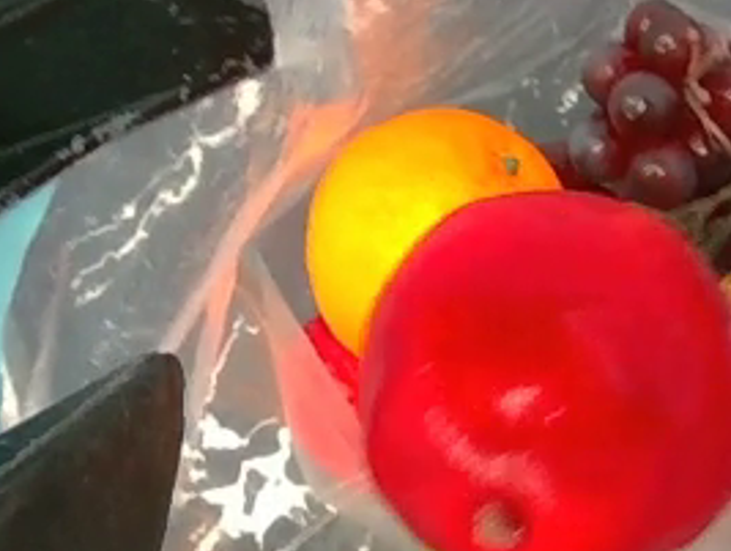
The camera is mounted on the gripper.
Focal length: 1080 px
Taking 9 inches as the threshold, is the spot at pixel [277, 456] beyond it from the camera? (Y/N) Y
Give me the direct distance from the spot at pixel [1, 111] to the spot at pixel [102, 407]. Use inches. Roughly is fine. 2 inches
depth of the spot at pixel [707, 108]
Use inches. Roughly is fine. 12 inches
Depth to the spot at pixel [102, 407], please. Use inches. Roughly is fine. 5 inches
